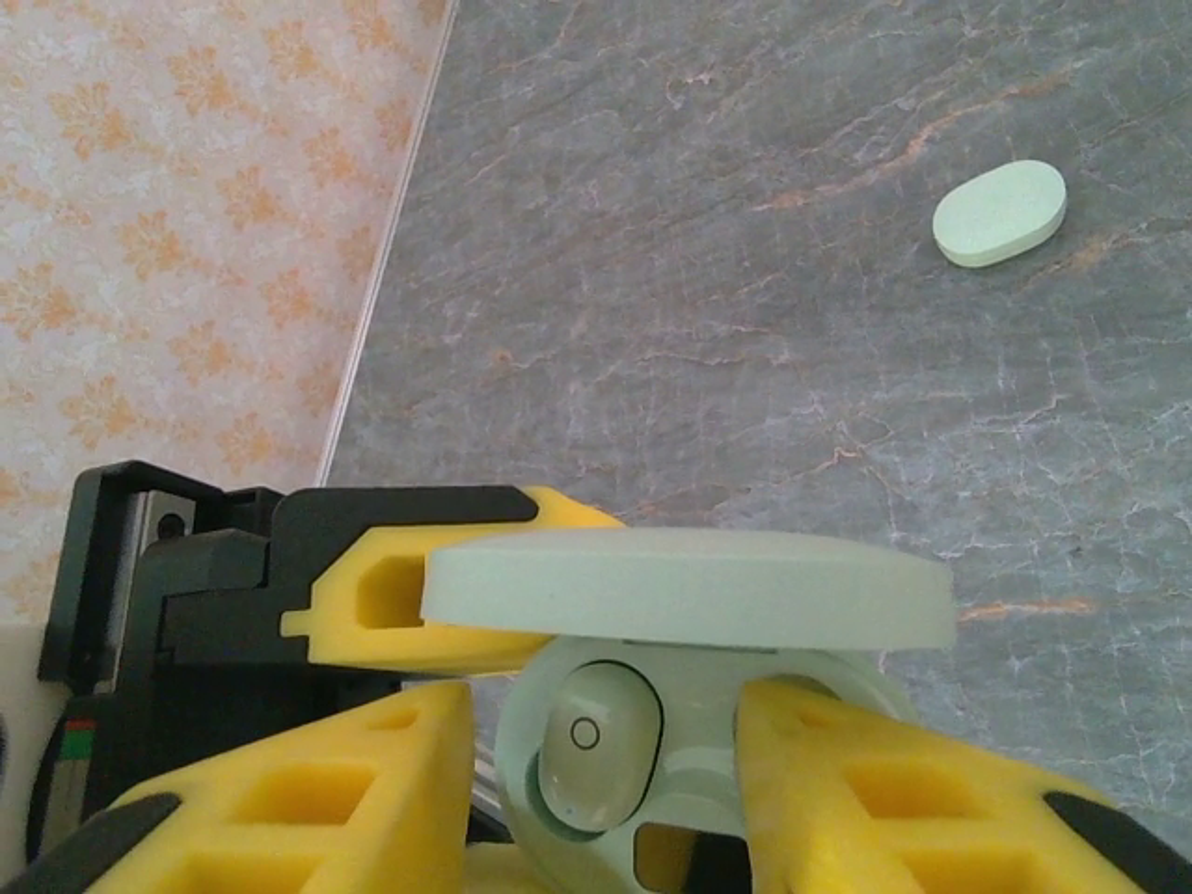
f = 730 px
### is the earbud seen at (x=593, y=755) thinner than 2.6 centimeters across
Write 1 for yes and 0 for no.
1

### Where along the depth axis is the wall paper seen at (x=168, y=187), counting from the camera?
59.2 centimeters

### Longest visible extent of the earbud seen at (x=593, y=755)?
2.2 centimeters

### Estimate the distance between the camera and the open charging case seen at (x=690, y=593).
6.5 centimeters

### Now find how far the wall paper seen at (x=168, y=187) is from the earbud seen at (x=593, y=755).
66.1 centimeters

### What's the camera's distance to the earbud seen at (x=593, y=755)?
9.5 centimeters

